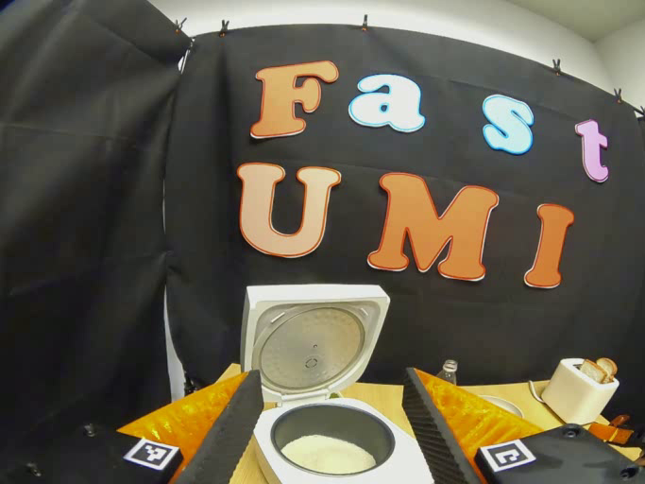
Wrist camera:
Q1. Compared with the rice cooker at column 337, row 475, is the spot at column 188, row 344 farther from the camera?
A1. Yes

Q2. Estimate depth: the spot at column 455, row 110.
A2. 0.786 m

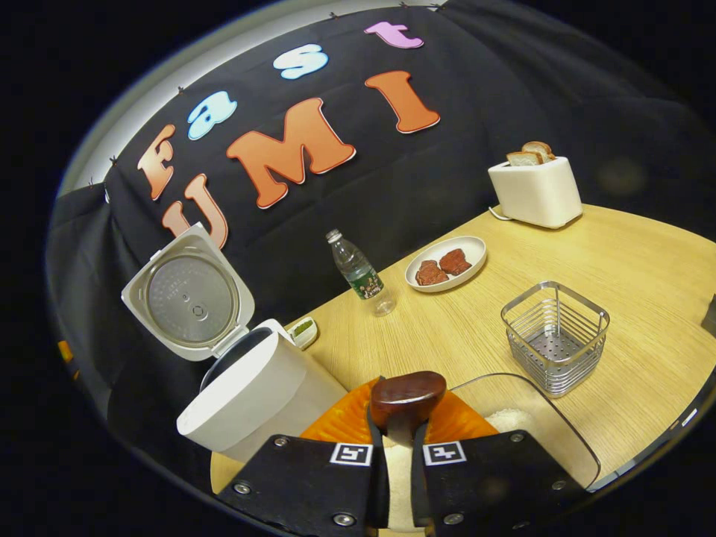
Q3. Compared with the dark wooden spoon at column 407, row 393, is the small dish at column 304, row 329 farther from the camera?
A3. Yes

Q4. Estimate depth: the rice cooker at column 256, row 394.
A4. 0.160 m

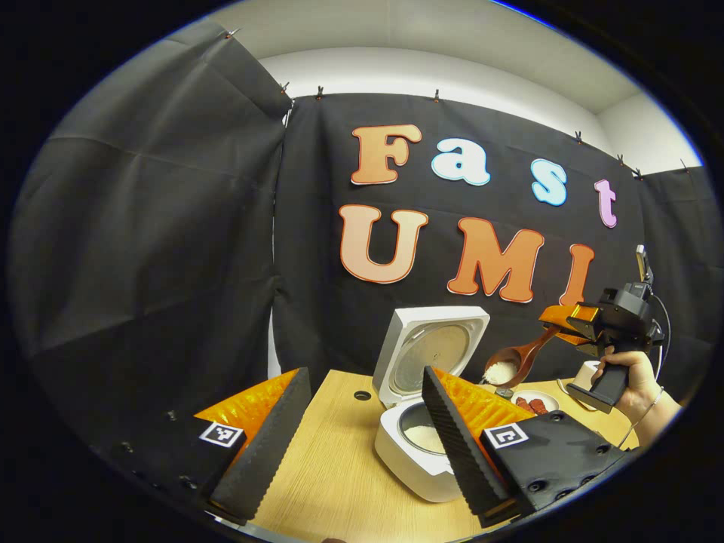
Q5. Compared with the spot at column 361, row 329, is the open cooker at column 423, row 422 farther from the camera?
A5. No

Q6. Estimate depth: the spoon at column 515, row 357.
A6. 0.313 m

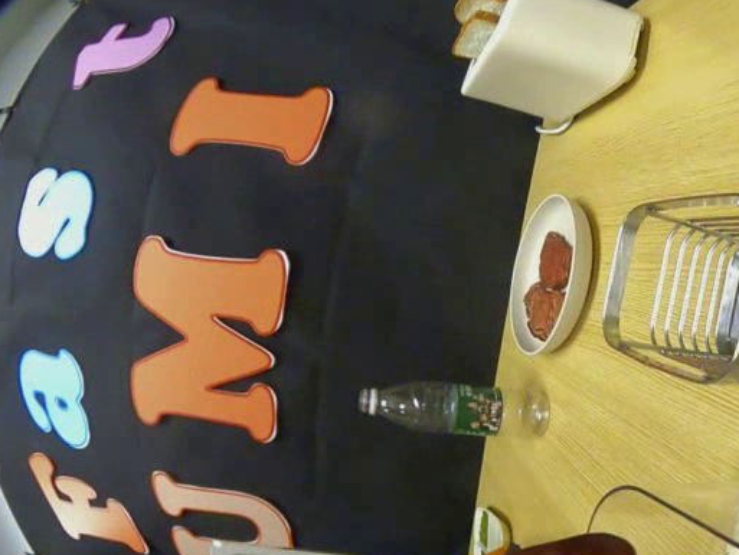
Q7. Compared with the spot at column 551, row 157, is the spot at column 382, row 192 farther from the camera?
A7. Yes

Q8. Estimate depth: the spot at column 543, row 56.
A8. 0.380 m

